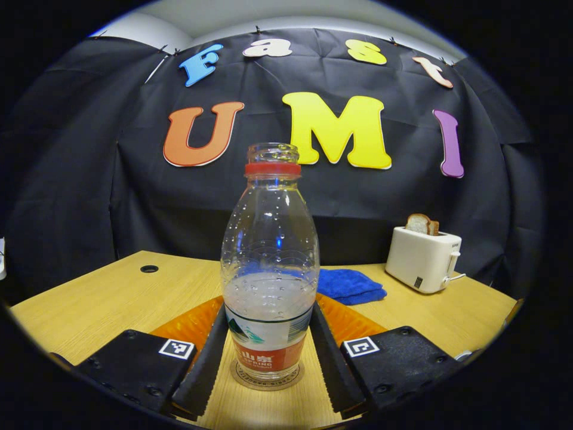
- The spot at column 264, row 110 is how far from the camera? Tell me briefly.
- In camera coordinates, the spot at column 264, row 110 has a depth of 50.4cm.
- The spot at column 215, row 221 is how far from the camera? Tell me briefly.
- In camera coordinates, the spot at column 215, row 221 has a depth of 51.6cm.
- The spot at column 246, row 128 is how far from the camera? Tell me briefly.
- In camera coordinates, the spot at column 246, row 128 has a depth of 50.5cm.
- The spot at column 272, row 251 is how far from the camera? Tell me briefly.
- In camera coordinates, the spot at column 272, row 251 has a depth of 9.1cm.
